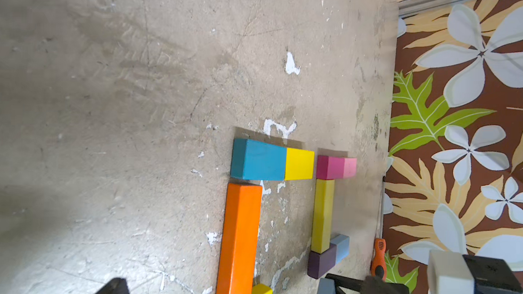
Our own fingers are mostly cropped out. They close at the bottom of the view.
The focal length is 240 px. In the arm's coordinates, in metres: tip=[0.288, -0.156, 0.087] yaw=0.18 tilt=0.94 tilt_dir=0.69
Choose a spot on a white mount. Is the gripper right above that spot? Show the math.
White mount: at (447, 290)
Where the gripper would land: (149, 240)
Offset right in the picture ≈ 0.142 m
Offset up in the picture ≈ -0.043 m
Picture right, in the arm's axes = (cos(yaw), sin(yaw)) = (cos(0.18), sin(0.18)) = (0.984, 0.179)
Picture up, in the arm's axes = (-sin(yaw), cos(yaw)) = (-0.179, 0.984)
Move = offset right × picture right + offset up × picture up = 0.142 × (0.984, 0.179) + (-0.043) × (-0.179, 0.984) = (0.147, -0.017) m
New position = tip + move = (0.288, -0.156) + (0.147, -0.017) = (0.435, -0.173) m
Length of the move = √(0.147² + (-0.017)²) = 0.148 m
Lined up (within 0.02 m)? 0.148 ≥ 0.02, so no
